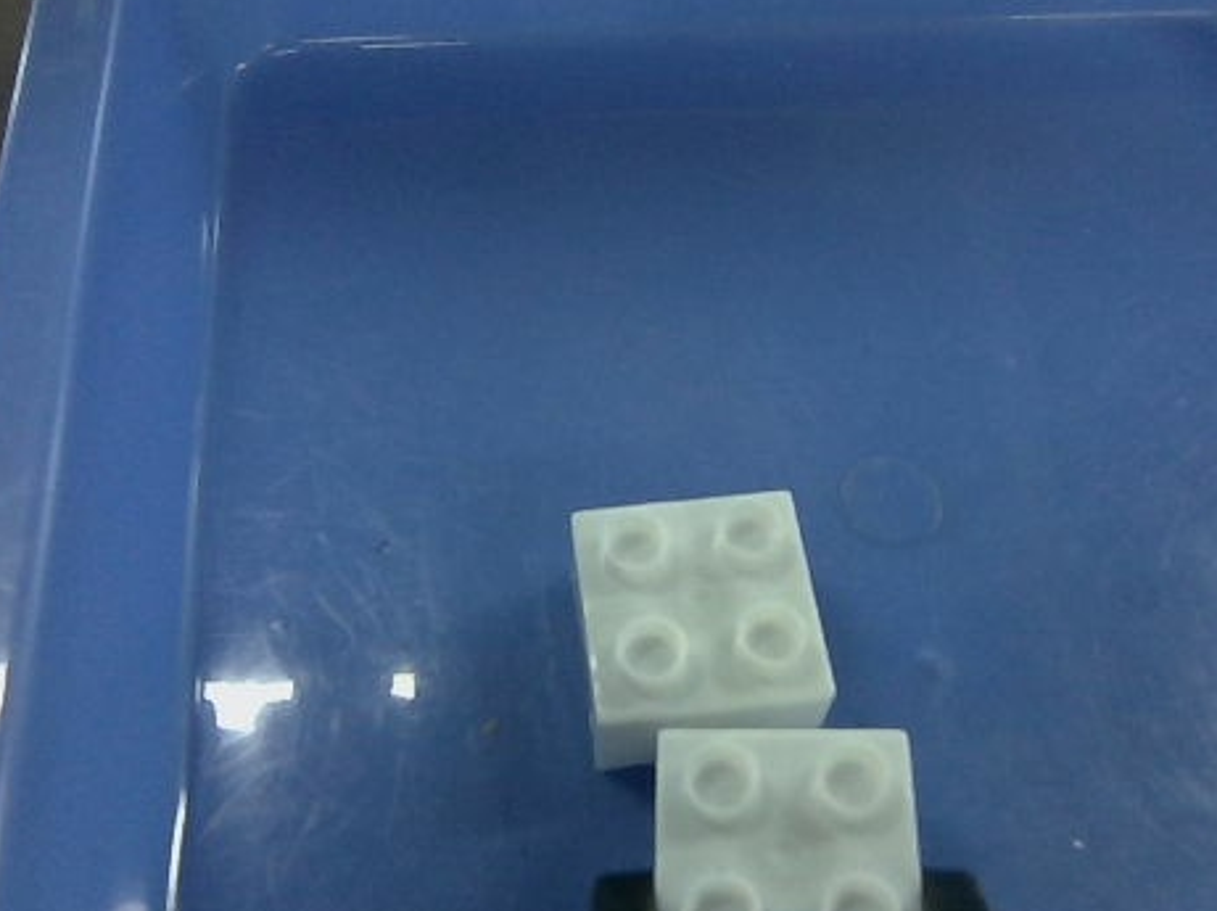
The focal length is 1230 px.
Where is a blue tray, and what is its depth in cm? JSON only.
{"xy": [1062, 228], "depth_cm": 23.4}
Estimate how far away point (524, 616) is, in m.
0.187
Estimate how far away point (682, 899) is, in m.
0.142
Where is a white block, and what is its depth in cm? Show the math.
Pixel: (785, 830)
Opposite edges: (656, 874), (920, 874)
Size in pixels = 920 - 656 = 264 px
Physical size: about 3.1 cm
Distance from the camera = focal length * physical size / size in pixels = 1230 * 3.1 / 264 = 14.4 cm
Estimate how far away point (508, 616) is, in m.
0.186
